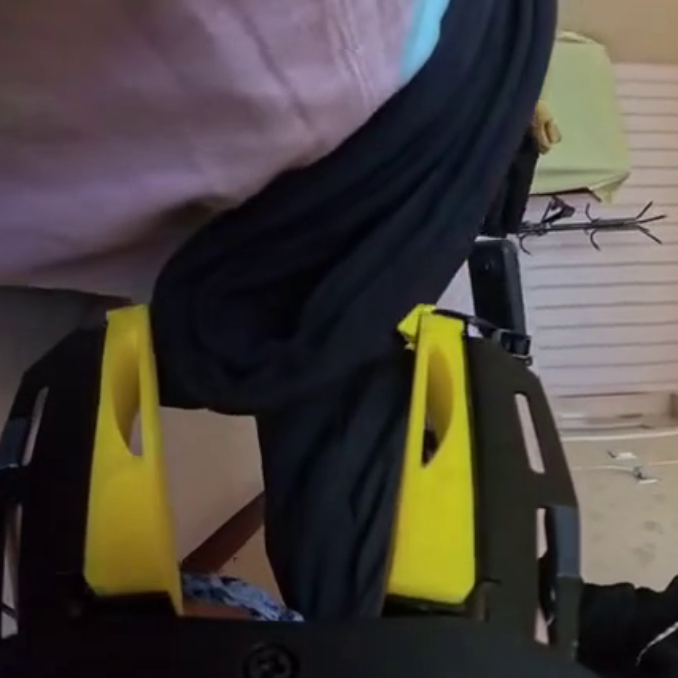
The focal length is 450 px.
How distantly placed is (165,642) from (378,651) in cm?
2.7

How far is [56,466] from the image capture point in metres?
0.072

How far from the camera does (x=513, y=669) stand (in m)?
0.049

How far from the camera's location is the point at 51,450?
7.4 centimetres

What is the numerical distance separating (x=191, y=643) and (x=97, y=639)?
0.013m

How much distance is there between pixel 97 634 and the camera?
0.047 meters

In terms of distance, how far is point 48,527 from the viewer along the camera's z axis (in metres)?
0.063

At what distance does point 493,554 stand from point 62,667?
2.61 inches

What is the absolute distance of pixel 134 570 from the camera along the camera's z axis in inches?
2.40

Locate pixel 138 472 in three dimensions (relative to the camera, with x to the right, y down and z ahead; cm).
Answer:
(-3.5, 2.4, 7.4)

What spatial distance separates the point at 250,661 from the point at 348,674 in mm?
12

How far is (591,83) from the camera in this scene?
71.06 inches

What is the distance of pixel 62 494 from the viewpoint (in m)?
0.068

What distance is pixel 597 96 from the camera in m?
1.815

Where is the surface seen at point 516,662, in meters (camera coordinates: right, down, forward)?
(0.025, 0.043, 0.050)

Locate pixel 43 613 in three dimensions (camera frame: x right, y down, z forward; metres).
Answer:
(-0.044, 0.043, 0.052)
